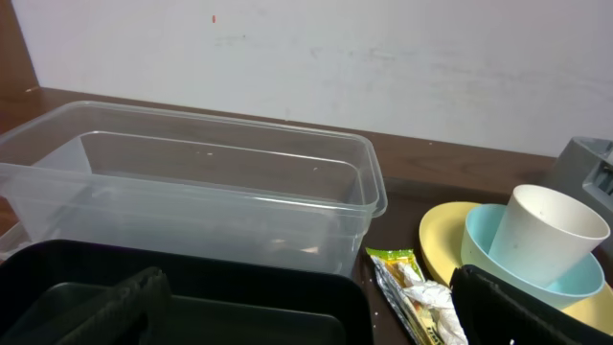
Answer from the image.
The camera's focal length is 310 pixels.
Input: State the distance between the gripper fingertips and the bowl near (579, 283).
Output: about 0.312 m
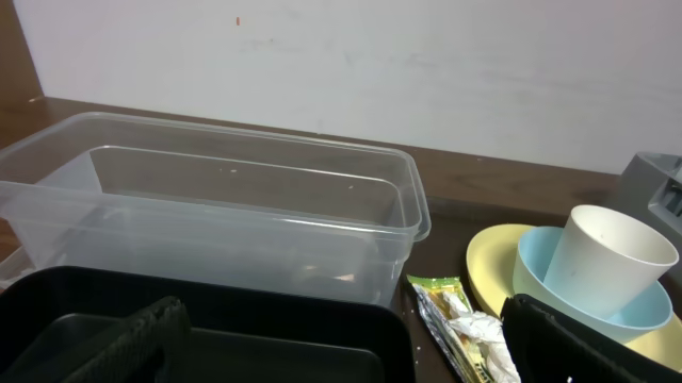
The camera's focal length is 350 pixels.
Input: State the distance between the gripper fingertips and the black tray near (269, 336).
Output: about 0.193 m
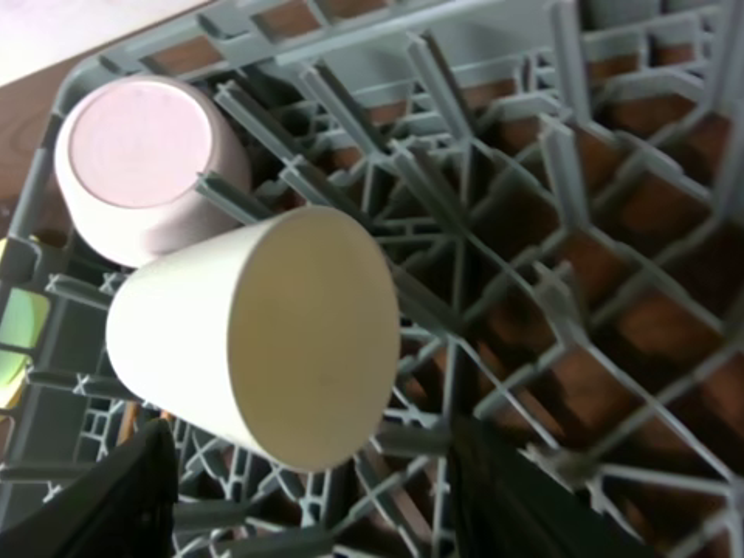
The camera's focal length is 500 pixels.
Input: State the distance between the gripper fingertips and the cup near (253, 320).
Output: about 0.040 m
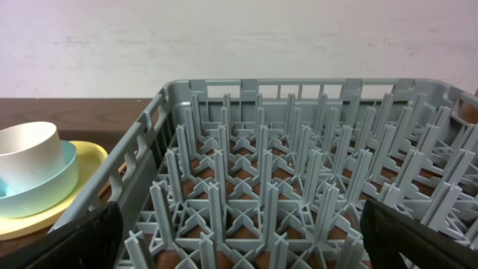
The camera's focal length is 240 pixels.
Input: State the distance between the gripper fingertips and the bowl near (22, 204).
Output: about 0.312 m
